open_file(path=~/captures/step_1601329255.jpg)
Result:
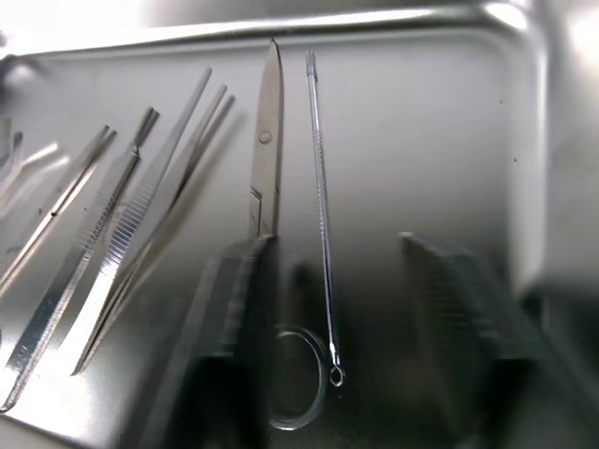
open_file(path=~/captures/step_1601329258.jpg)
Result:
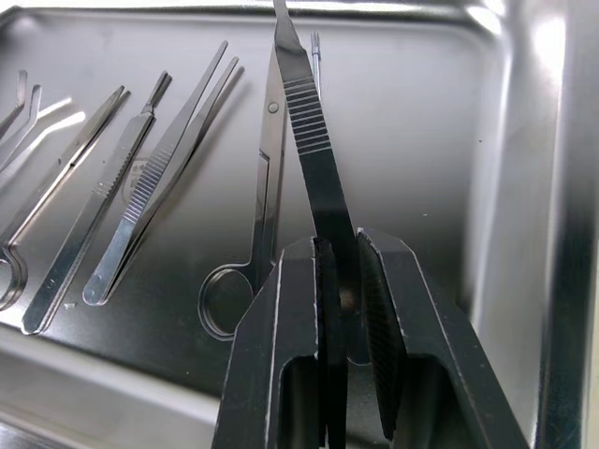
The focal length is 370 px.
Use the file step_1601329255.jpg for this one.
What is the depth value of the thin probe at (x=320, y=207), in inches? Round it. 5 inches
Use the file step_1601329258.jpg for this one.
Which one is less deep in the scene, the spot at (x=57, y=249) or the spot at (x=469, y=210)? The spot at (x=469, y=210)
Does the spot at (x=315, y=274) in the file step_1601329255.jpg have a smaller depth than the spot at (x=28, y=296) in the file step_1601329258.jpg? Yes
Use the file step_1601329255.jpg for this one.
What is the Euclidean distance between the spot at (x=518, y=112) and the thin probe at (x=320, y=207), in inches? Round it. 3 inches
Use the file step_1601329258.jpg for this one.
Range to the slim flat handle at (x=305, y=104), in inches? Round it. 4 inches
